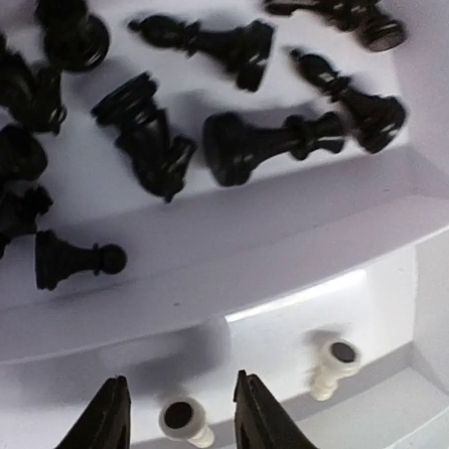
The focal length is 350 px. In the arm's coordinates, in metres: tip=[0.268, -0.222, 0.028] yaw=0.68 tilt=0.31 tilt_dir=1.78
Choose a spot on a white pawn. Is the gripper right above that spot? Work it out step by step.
White pawn: at (338, 355)
Spot straight below the gripper: (177, 371)
Error right in the picture ~ 0.058 m
Error up in the picture ~ -0.003 m
Picture right, in the arm's axes = (cos(yaw), sin(yaw)) = (cos(0.68), sin(0.68)) = (0.778, 0.629)
Picture up, in the arm's axes = (-sin(yaw), cos(yaw)) = (-0.629, 0.778)
Move = error right * picture right + error up * picture up = 0.058 * (0.778, 0.629) + (-0.003) * (-0.629, 0.778) = (0.047, 0.034) m
New position = tip + move = (0.268, -0.222) + (0.047, 0.034) = (0.315, -0.188) m
Length of the move = sqrt(0.047**2 + 0.034**2) = 0.058 m
Lined up (within 0.02 m)? 0.058 >= 0.02, so no
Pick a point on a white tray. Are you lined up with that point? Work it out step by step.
White tray: at (417, 207)
Spot straight below the gripper: (177, 371)
Error right in the picture ~ 0.075 m
Error up in the picture ~ 0.053 m
Picture right, in the arm's axes = (cos(yaw), sin(yaw)) = (cos(0.68), sin(0.68)) = (0.778, 0.629)
Picture up, in the arm's axes = (-sin(yaw), cos(yaw)) = (-0.629, 0.778)
Move = error right * picture right + error up * picture up = 0.075 * (0.778, 0.629) + 0.053 * (-0.629, 0.778) = (0.025, 0.088) m
New position = tip + move = (0.268, -0.222) + (0.025, 0.088) = (0.293, -0.134) m
Length of the move = sqrt(0.025**2 + 0.088**2) = 0.091 m
Lined up (within 0.02 m)? 0.091 >= 0.02, so no
